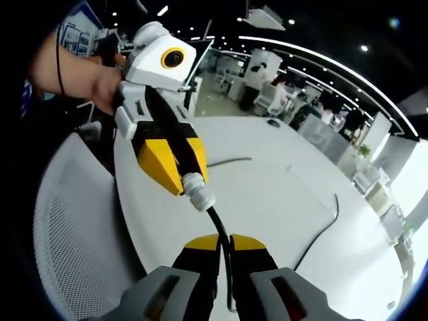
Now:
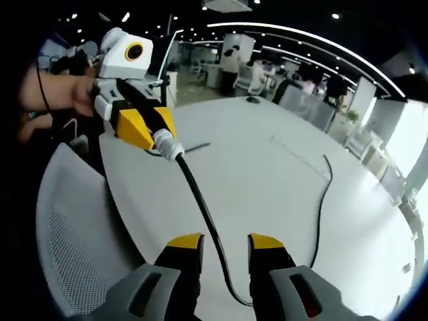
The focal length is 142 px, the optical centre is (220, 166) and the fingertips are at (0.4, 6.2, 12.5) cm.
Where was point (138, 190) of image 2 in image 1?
[148, 201]
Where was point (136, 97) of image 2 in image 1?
[166, 120]
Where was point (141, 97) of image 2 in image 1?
[173, 119]
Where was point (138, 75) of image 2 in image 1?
[172, 87]
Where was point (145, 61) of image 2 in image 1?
[183, 72]
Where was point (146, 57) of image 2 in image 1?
[185, 67]
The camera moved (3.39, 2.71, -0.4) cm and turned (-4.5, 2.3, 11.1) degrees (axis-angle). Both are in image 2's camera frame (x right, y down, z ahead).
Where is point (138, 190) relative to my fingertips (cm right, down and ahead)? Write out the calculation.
Same point in image 1: (148, 201)
Lens distortion: too large to triangulate
Depth: about 28.6 cm
Right of the camera: about -19.1 cm
Down from the camera: about 5.7 cm
From the fingertips = (right, down, depth) - fingertips = (-19.1, 5.7, 28.6) - (0.4, 6.2, 12.5) = (-19.5, -0.5, 16.1) cm
Between the fingers? no
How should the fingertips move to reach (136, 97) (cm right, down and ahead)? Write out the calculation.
Same point in image 1: (166, 120)
Lens distortion: too large to triangulate
Depth: about 13.9 cm
Right of the camera: about -10.5 cm
Down from the camera: about -8.5 cm
From the fingertips = (right, down, depth) - fingertips = (-10.5, -8.5, 13.9) - (0.4, 6.2, 12.5) = (-10.9, -14.7, 1.4) cm
Between the fingers? no
